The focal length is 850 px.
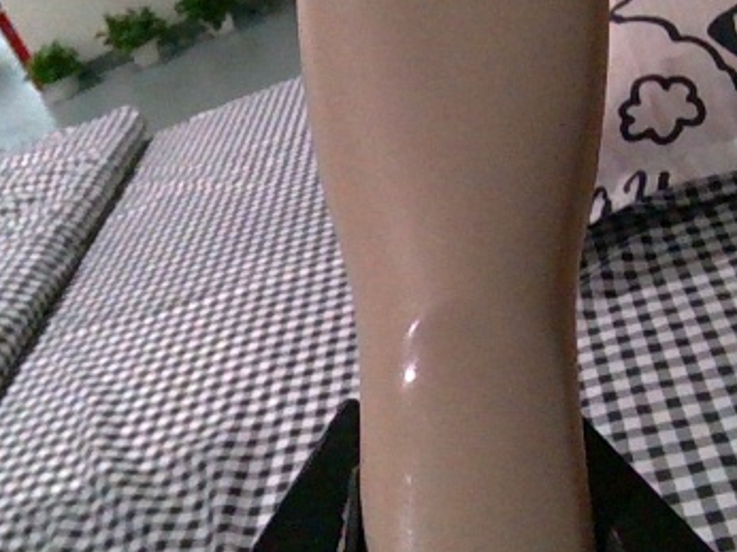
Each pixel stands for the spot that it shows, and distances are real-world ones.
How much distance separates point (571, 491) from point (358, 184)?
0.040 metres

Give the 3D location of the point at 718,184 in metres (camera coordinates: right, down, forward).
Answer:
(0.304, -0.080, 0.728)

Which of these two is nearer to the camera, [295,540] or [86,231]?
[295,540]

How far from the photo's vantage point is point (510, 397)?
8.2 cm

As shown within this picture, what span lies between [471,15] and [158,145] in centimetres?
165.0

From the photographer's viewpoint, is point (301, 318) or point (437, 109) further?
point (301, 318)

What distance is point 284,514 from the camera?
0.259 feet

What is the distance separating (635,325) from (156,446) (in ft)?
1.494

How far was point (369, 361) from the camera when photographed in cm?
9.1

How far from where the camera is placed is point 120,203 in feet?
4.812

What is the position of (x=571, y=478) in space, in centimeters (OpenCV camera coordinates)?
(1.9, 1.9, 8.1)

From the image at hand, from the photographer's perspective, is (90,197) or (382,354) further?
(90,197)

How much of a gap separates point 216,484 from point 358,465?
678mm

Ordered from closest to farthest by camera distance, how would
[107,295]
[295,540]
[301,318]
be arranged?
[295,540] → [301,318] → [107,295]

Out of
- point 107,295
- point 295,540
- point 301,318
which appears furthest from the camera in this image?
point 107,295

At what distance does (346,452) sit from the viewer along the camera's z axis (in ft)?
0.293

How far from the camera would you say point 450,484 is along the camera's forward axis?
7.9 cm

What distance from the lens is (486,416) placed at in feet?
0.266

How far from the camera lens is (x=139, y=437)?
84.3 centimetres

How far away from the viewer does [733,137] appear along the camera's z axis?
2.247 ft

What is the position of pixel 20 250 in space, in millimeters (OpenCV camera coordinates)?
(-512, -38, 1252)
